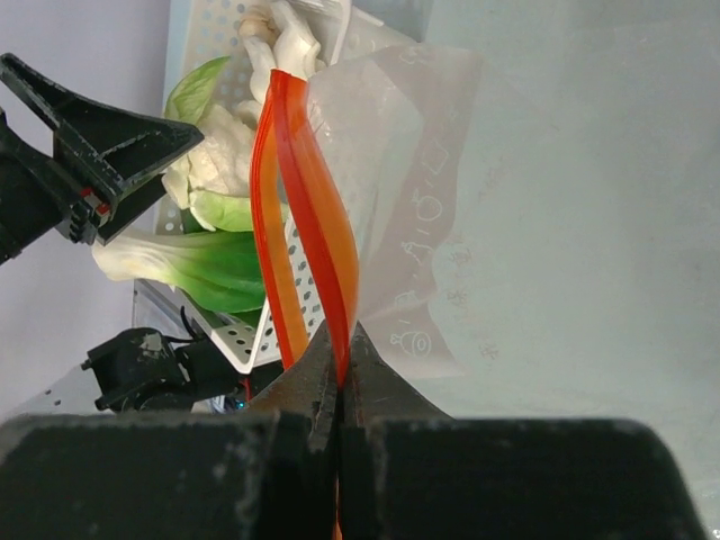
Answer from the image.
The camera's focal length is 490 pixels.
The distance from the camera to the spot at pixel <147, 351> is 456 mm.
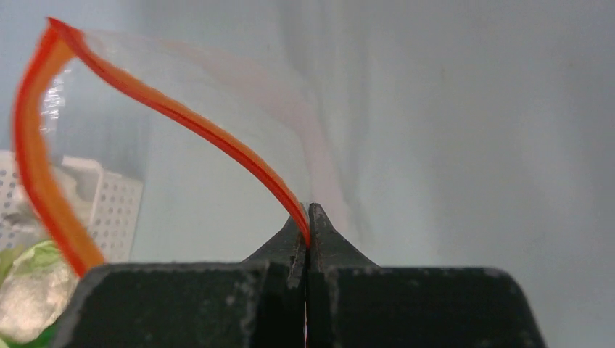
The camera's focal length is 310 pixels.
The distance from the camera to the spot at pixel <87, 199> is 425 mm.
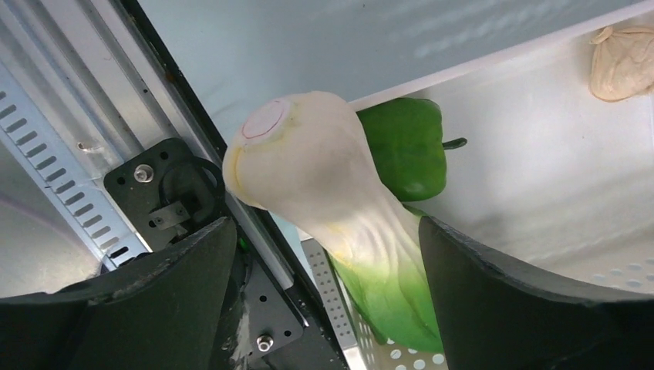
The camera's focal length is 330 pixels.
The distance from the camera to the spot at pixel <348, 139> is 123 mm.
